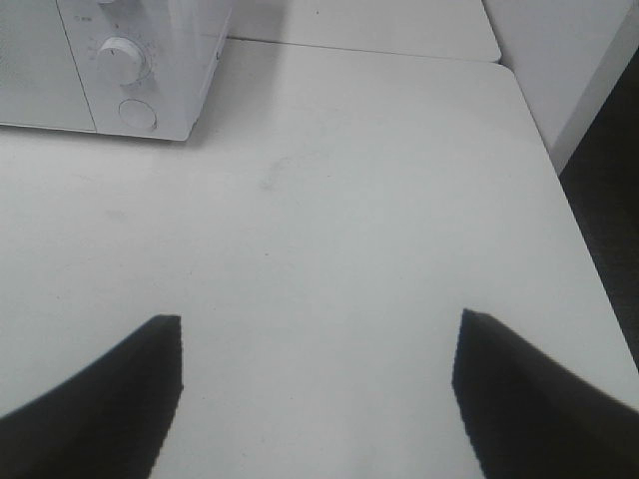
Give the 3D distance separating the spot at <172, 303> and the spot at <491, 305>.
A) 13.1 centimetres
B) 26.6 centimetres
B) 26.6 centimetres
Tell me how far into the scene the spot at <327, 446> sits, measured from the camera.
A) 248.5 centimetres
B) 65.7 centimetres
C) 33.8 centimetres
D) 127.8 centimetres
C) 33.8 centimetres
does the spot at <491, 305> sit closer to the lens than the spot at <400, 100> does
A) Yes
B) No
A) Yes
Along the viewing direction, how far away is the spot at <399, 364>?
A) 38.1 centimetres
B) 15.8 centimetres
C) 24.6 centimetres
A) 38.1 centimetres
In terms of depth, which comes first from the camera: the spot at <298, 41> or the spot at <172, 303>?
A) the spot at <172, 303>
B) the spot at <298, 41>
A) the spot at <172, 303>
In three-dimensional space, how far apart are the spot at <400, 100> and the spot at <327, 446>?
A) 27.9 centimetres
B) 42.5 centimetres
B) 42.5 centimetres
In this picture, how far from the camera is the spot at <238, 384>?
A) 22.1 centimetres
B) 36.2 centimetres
B) 36.2 centimetres
